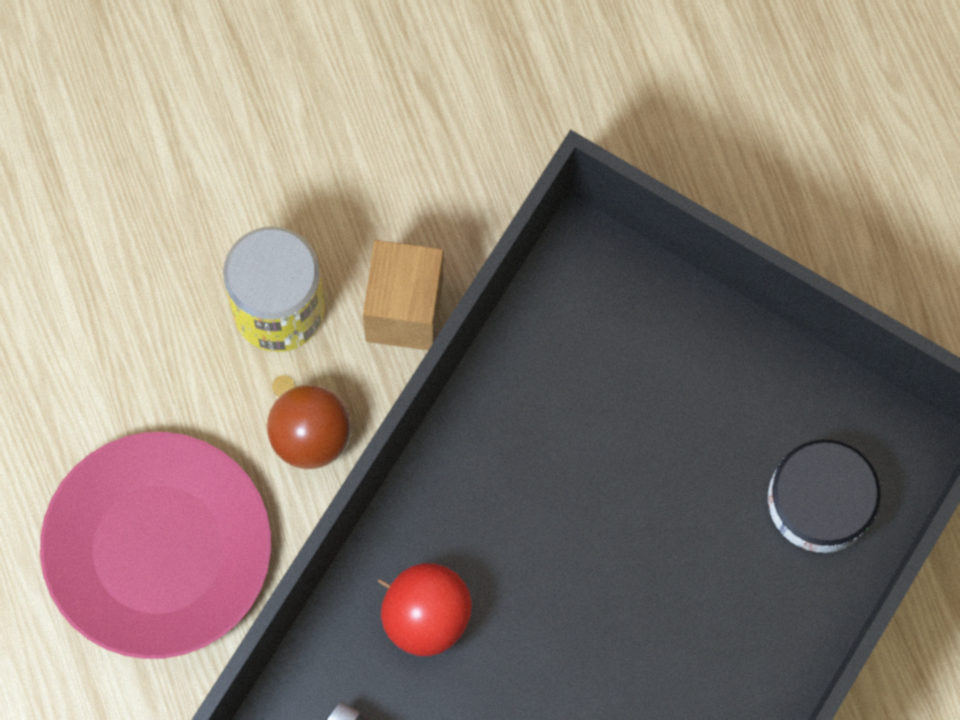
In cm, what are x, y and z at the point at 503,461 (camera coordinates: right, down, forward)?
(1.9, 8.0, 231.9)

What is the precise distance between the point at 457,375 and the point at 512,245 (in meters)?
0.142

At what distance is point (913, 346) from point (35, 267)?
70.1 centimetres

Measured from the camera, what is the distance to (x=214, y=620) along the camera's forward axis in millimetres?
2270

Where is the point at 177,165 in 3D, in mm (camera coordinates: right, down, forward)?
(-245, -158, 2379)

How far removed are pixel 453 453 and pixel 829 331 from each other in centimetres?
31.2

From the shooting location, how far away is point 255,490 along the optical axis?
2288mm

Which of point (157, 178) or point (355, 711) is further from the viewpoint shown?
point (157, 178)

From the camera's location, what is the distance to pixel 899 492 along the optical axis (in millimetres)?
2317

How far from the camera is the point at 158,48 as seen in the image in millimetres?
2403

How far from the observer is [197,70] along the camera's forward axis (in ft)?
7.871

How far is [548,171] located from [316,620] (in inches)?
15.46

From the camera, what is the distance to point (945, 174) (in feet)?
7.826

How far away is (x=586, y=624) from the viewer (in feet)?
7.505

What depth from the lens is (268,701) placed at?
2.270m
